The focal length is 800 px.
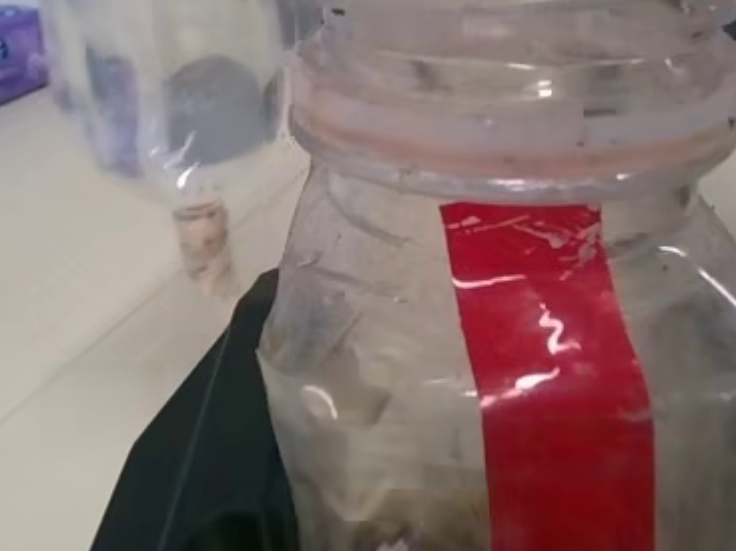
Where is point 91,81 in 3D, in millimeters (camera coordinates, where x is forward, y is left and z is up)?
(216, 75, 53)

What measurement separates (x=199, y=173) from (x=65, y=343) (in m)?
0.144

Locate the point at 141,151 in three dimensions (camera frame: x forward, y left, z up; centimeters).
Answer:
(22.6, 6.3, 3.6)

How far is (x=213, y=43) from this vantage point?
0.215m

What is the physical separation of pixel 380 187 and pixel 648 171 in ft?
0.071

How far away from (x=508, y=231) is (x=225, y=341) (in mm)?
30

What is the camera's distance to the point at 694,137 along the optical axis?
6.1cm

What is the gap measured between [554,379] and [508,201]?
1.4 cm

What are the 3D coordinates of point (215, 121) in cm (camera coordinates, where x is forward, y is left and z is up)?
(22.6, 4.3, 4.4)

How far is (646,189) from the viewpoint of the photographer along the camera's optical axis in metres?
0.061

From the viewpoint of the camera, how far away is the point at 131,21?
8.15 inches

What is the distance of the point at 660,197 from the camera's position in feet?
0.205

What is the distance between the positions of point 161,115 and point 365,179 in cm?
17.0

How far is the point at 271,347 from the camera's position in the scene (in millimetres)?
70

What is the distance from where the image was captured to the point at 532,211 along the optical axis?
2.40 inches

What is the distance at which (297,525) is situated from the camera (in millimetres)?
65

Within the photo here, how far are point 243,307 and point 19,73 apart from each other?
25.14 inches

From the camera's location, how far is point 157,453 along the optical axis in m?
0.067
